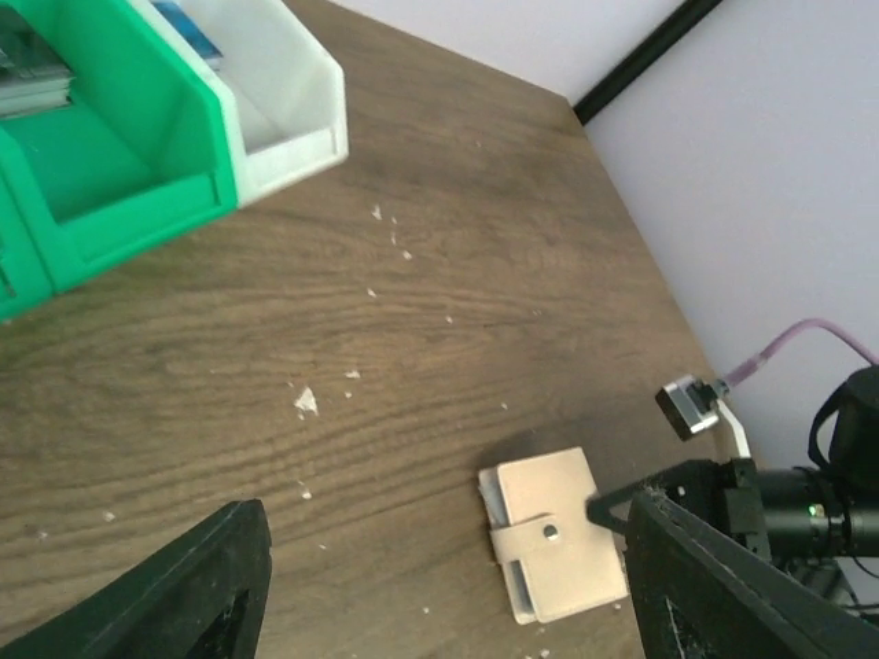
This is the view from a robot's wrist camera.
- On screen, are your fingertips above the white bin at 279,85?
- no
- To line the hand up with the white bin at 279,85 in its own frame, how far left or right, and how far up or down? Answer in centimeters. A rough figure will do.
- left 13 centimeters and up 7 centimeters
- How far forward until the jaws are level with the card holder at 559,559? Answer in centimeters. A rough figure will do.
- about 20 centimeters
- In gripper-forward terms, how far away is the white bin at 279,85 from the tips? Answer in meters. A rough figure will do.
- about 0.38 meters
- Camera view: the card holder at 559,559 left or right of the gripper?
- right
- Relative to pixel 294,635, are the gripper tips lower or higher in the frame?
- higher
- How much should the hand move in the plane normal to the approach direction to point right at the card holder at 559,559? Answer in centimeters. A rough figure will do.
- right 8 centimeters and down 22 centimeters
